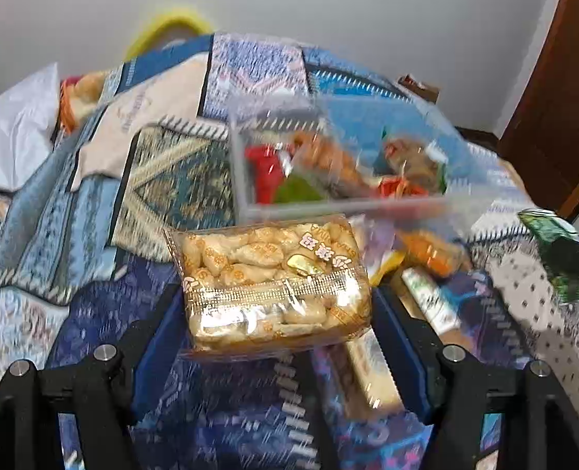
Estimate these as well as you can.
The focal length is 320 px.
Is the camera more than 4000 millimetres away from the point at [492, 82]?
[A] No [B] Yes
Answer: A
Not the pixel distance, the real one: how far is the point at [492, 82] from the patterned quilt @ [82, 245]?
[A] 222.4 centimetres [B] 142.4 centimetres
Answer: A
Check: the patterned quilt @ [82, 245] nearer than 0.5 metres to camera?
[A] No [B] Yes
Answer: B
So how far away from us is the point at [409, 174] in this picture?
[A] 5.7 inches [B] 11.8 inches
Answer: B
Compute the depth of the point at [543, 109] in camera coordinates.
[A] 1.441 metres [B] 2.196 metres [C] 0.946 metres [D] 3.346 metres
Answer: A
